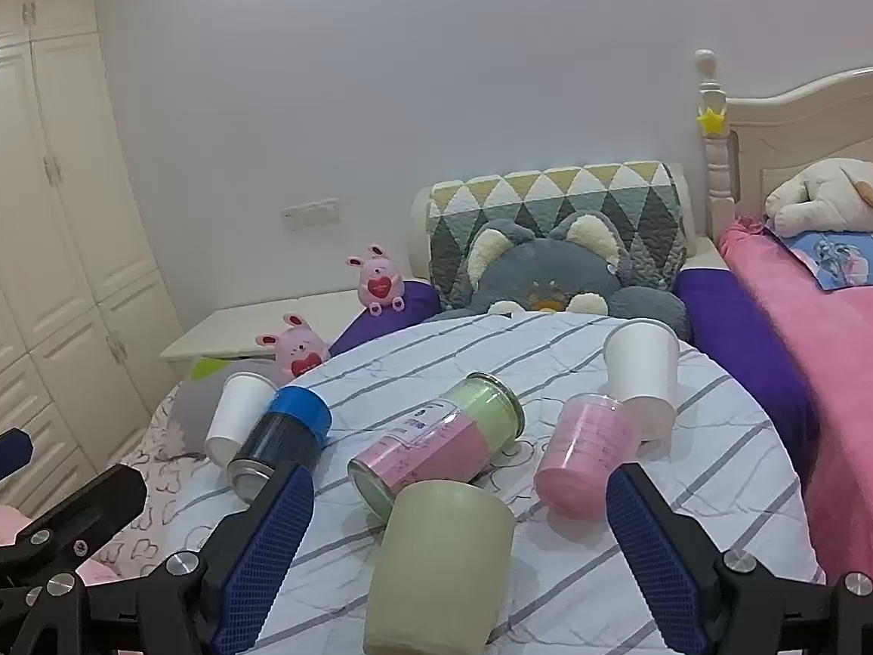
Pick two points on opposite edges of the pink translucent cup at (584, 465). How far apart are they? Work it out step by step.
Real size: about 8.8 cm
Endpoints: (563, 516), (612, 398)
Size in the image = sqrt((612 - 563)^2 + (516 - 398)^2) = 128 px
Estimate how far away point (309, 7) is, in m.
1.133
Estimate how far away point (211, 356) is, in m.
1.431
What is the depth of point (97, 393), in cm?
151.7
